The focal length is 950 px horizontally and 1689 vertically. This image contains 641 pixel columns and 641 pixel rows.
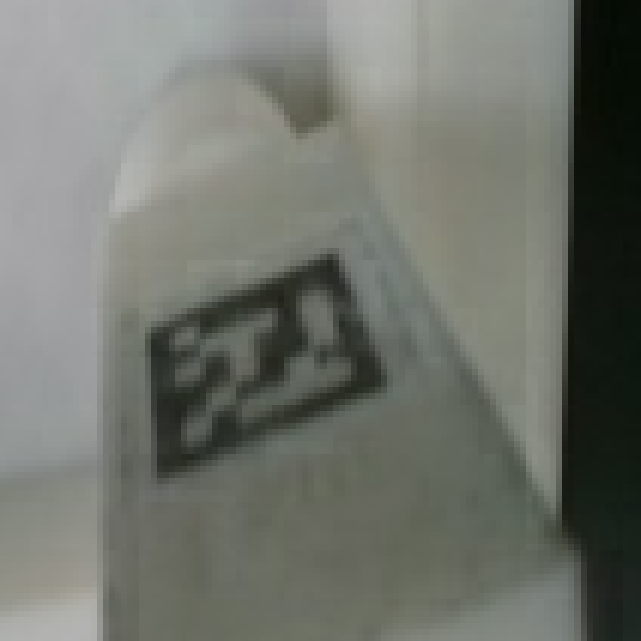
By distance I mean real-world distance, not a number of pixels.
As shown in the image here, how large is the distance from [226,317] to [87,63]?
0.06m

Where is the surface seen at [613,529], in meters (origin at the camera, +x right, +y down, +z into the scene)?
(0.052, 0.021, 0.179)

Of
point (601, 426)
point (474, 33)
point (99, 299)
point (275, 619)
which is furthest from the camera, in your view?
point (601, 426)

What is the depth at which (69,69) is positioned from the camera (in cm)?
14.2

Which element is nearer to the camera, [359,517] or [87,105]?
[359,517]

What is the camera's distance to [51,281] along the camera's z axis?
14.7 centimetres

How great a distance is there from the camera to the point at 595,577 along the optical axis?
0.18 m

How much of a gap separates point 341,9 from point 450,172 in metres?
0.02

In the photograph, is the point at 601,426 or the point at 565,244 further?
the point at 601,426

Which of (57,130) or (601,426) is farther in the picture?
(601,426)

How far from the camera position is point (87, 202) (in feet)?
0.48

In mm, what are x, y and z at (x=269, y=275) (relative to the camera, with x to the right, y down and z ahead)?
(-5, -3, 101)

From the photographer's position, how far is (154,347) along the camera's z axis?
9.5 centimetres

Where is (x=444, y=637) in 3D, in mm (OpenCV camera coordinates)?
(8, 12, 64)

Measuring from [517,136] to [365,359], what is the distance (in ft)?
0.17

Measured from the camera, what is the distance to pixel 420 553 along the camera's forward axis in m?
0.07

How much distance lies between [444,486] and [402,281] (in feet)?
0.08

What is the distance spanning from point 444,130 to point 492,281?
1.4 cm

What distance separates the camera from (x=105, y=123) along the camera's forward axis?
0.473ft

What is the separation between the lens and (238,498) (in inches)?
2.99

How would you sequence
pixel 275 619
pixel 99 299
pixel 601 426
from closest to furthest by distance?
pixel 275 619, pixel 99 299, pixel 601 426

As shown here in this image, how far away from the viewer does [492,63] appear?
129 mm

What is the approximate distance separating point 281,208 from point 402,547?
0.150ft
